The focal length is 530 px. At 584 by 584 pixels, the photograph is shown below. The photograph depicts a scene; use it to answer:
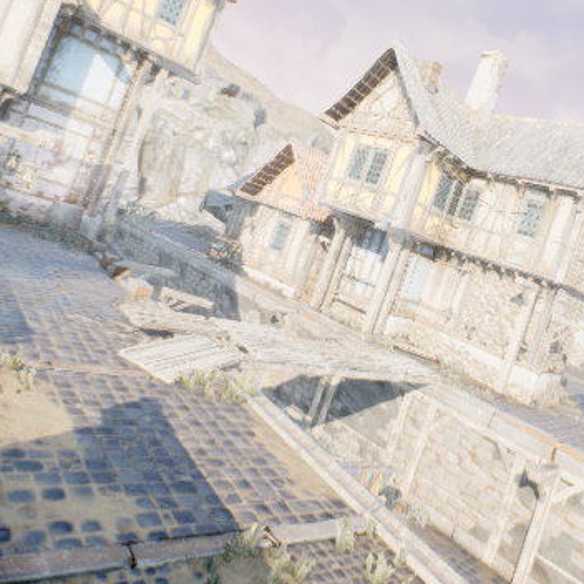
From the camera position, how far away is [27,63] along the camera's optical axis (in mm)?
16632

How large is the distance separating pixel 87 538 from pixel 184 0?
1830cm

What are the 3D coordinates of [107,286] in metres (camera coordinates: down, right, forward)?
(-0.27, -4.45, 14.32)

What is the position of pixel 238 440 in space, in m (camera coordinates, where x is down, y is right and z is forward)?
(1.97, -0.66, 7.89)

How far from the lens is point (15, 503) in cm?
539

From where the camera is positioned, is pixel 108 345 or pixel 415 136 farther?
pixel 415 136

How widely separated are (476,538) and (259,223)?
51.7ft

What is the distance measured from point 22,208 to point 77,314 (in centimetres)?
928

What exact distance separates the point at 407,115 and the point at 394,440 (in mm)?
10410

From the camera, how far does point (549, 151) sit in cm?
1725

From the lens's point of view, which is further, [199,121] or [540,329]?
[199,121]

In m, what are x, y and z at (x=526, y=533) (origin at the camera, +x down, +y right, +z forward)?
(5.76, 5.73, 12.93)

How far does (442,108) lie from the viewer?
18096 millimetres

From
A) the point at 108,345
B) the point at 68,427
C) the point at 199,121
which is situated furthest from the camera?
the point at 199,121

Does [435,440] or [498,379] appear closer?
[435,440]

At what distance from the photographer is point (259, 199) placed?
2477cm

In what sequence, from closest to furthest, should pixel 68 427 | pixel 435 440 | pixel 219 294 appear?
pixel 68 427 → pixel 435 440 → pixel 219 294

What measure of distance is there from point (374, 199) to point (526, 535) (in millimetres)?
10577

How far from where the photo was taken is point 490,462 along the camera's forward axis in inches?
542

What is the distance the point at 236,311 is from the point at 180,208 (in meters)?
32.2

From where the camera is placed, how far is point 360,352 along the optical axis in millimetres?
15370

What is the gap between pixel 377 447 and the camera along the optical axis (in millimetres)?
16311

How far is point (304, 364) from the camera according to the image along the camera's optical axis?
1204 centimetres
